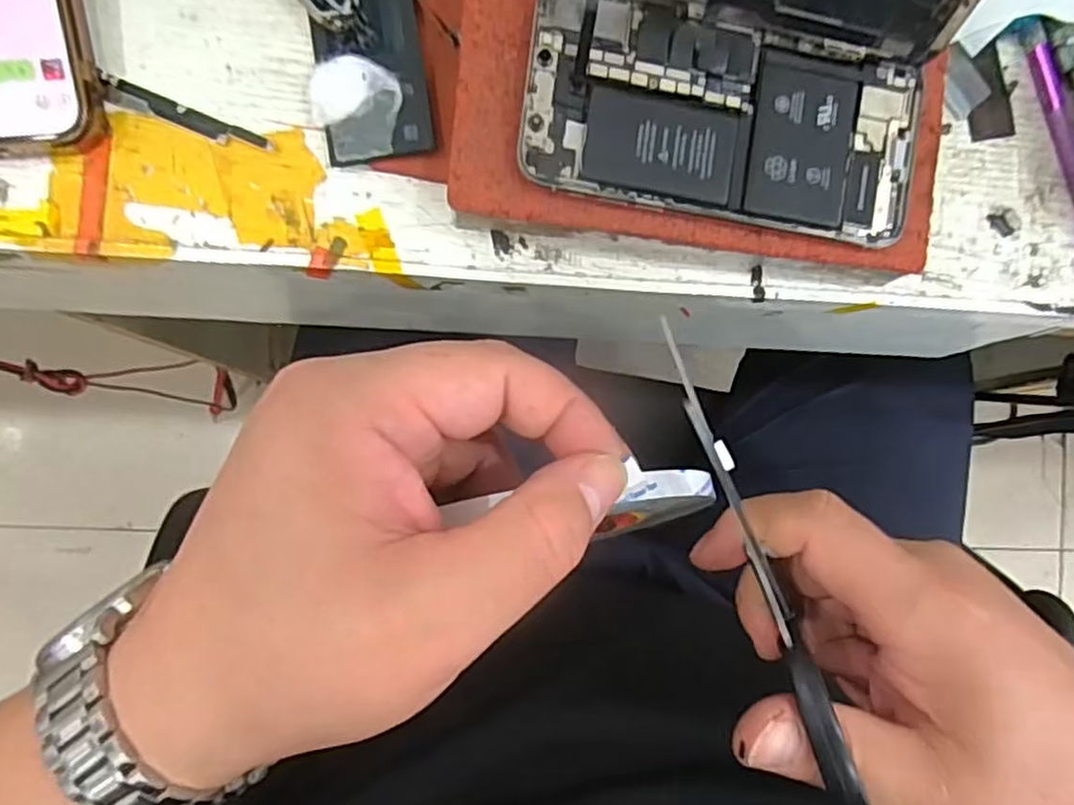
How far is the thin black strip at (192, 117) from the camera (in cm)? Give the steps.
Edge pixels: (101, 86), (271, 146)
True span ≈ 6.5 cm
Span in pixels = √((271 − 101)² + (146 − 86)²) = 180 px
Focal length ≈ 720 px
Distance = focal length × true span ÷ span in pixels = 720 × 6.5 ÷ 180 = 26.0 cm
